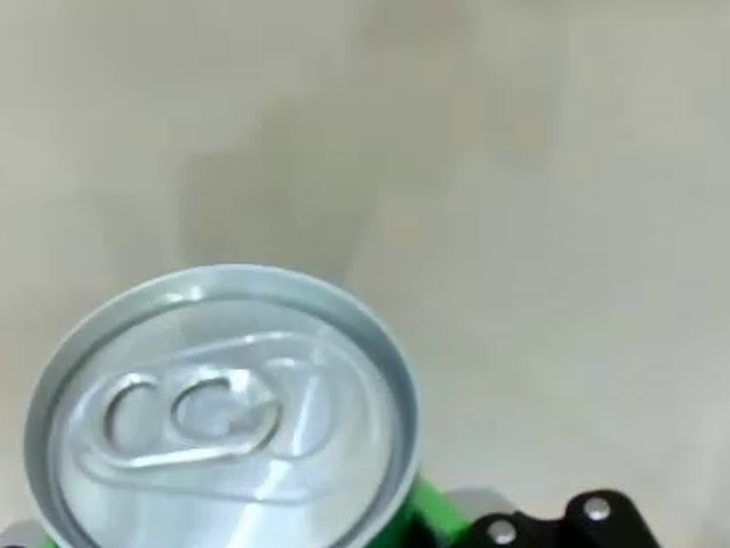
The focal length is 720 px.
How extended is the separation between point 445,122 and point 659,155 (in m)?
0.047

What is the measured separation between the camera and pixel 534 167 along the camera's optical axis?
0.143 metres

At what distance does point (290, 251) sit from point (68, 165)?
53 millimetres

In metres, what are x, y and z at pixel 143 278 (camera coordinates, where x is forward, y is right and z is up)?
(0.160, -0.052, -0.001)

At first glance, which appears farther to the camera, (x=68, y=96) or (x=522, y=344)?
(x=522, y=344)

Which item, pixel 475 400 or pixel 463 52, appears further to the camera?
pixel 475 400

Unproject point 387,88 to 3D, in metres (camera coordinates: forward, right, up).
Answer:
(0.135, 0.005, 0.036)

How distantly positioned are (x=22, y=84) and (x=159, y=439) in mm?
88

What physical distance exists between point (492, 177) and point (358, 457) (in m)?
0.071

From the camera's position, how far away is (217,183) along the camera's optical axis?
0.147 metres

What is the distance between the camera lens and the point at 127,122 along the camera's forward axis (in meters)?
0.140

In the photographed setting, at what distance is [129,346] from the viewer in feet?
0.339

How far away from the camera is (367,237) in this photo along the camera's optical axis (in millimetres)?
153

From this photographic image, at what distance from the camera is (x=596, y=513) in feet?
0.353

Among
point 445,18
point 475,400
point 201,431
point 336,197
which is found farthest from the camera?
point 475,400

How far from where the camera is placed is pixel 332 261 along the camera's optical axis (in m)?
0.156

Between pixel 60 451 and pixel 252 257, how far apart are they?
71 mm

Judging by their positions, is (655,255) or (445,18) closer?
(445,18)

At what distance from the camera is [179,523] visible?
9.0cm

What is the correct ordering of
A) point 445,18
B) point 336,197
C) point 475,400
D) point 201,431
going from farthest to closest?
point 475,400 → point 336,197 → point 445,18 → point 201,431

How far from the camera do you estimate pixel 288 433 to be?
0.097m

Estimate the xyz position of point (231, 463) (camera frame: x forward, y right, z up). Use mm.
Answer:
(94, -18, -26)

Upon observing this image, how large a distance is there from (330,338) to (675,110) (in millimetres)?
87
